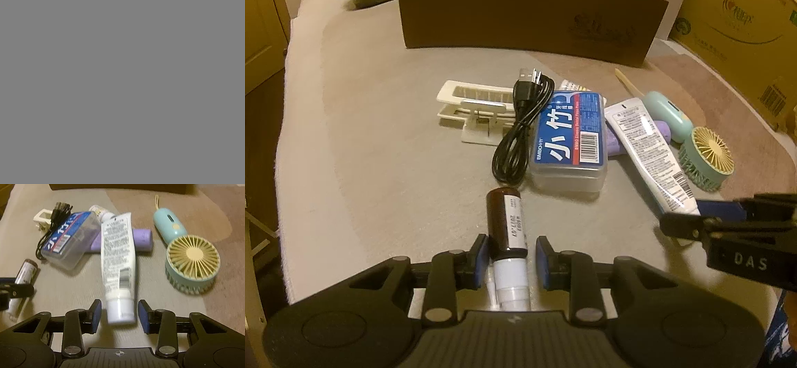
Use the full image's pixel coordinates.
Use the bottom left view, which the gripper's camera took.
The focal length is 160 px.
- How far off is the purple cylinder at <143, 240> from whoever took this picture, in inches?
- Roughly 7.7 in from the viewpoint.
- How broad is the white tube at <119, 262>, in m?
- Approximately 0.034 m.
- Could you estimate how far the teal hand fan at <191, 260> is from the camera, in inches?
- It's roughly 6.3 in from the lens.
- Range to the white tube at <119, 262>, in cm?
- About 15.8 cm from the camera.
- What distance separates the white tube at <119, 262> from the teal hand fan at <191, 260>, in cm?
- It comes to 7.6 cm.
